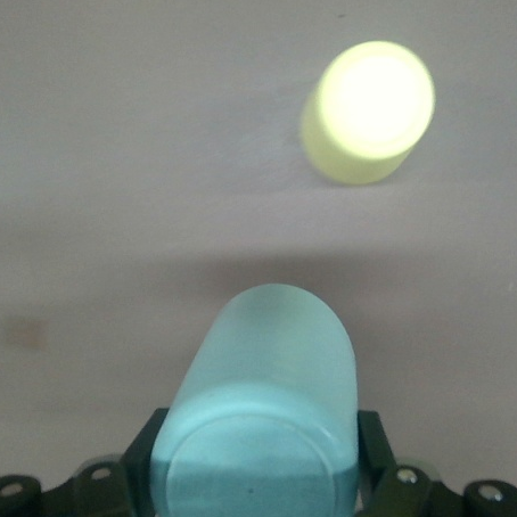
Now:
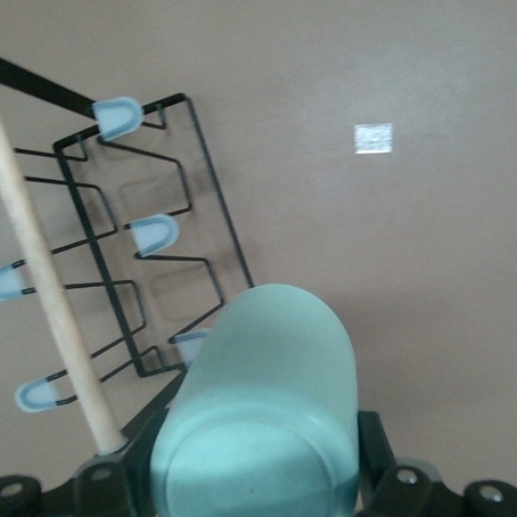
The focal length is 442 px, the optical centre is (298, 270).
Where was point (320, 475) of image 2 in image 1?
moved
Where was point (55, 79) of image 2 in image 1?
out of view
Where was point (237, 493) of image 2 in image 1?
moved
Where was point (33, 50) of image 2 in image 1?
out of view
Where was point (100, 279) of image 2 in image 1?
out of view
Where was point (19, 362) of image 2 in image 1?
out of view
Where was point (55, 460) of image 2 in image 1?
out of view
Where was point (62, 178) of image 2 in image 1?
out of view
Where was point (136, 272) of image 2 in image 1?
out of view
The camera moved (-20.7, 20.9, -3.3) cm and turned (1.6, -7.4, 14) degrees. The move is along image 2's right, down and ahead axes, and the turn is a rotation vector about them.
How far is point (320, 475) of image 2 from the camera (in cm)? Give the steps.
In image 1: it moved, so can't triangulate
Estimated depth ~ 11.2 cm
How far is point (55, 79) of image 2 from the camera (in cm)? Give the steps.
In image 1: out of view, so can't triangulate
Estimated depth ~ 38.9 cm
